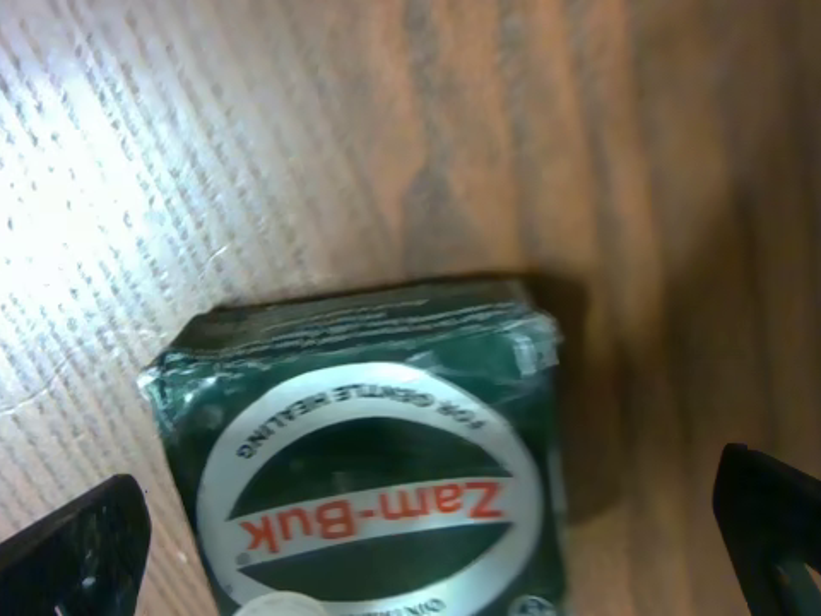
Robot, how far are your fingertips from the small dark green box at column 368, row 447?
Around 1.5 cm
